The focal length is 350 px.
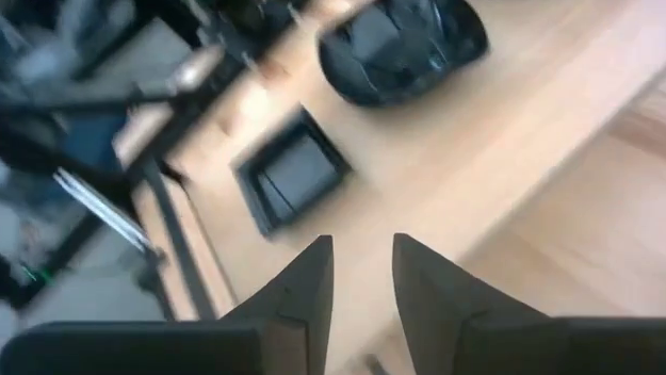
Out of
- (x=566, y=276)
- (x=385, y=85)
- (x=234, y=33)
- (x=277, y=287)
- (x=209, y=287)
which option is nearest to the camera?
(x=277, y=287)

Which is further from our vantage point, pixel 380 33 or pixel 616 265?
pixel 616 265

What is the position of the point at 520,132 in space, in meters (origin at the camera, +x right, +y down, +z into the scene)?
(0.092, -0.027, 0.169)

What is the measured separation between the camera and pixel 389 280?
6.72 inches

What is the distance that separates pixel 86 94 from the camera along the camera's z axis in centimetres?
49.4

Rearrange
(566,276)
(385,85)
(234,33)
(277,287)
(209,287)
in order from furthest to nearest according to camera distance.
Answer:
(234,33) → (566,276) → (209,287) → (385,85) → (277,287)

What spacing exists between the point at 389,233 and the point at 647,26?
155 millimetres

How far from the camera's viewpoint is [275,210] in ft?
0.659

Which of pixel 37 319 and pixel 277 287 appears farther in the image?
pixel 37 319

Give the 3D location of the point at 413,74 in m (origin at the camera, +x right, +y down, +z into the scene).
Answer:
(0.043, -0.060, 0.182)

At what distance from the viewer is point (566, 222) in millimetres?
275

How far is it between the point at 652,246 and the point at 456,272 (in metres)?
0.259

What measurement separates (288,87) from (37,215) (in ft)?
1.711

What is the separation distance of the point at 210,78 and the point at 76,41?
59.2cm

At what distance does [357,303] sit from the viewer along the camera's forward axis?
0.570 ft

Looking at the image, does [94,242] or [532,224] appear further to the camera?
[94,242]

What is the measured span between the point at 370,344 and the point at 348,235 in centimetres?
5.6

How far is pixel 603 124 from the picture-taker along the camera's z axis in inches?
6.06

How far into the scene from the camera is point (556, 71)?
0.568ft

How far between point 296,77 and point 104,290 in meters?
0.452

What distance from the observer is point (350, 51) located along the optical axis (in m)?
0.205

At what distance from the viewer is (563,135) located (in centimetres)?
16.0

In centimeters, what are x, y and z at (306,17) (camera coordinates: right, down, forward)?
(-4.4, -28.3, 57.4)
